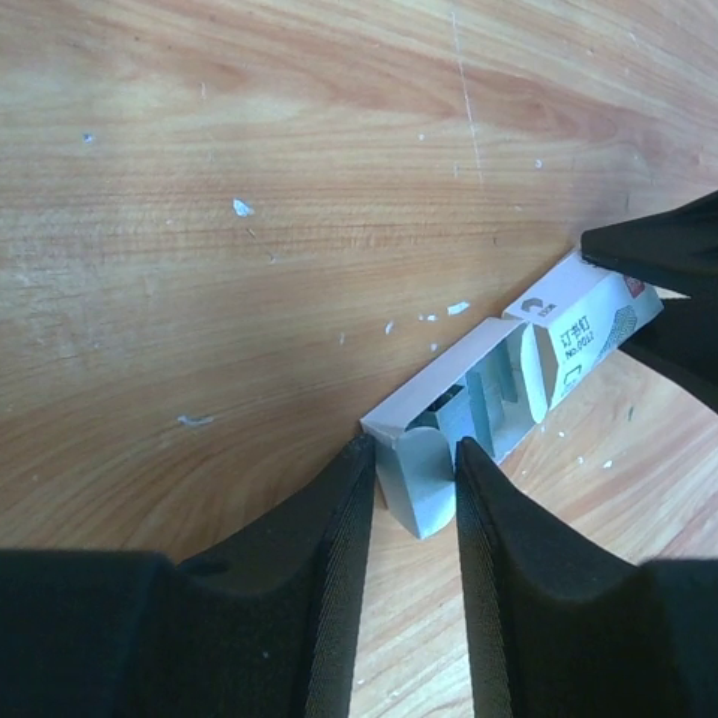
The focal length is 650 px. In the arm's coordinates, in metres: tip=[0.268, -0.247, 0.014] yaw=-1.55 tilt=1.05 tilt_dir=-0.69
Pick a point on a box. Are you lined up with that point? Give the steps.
Box: pixel (488, 389)
Where the gripper would land if it went straight down: (410, 445)
Offset right in the picture ≈ 0.026 m
Offset up in the picture ≈ 0.010 m
Picture right, in the arm's axes = (cos(yaw), sin(yaw)) = (cos(-1.55), sin(-1.55)) = (0.021, -1.000)
Picture up, in the arm's axes = (-sin(yaw), cos(yaw)) = (1.000, 0.021)
Move = offset right × picture right + offset up × picture up = 0.026 × (0.021, -1.000) + 0.010 × (1.000, 0.021) = (0.011, -0.026) m
New position = tip + move = (0.268, -0.247) + (0.011, -0.026) = (0.279, -0.273) m
Distance to move = √(0.011² + (-0.026)²) = 0.028 m
Lined up (within 0.02 m)? 0.028 ≥ 0.02, so no
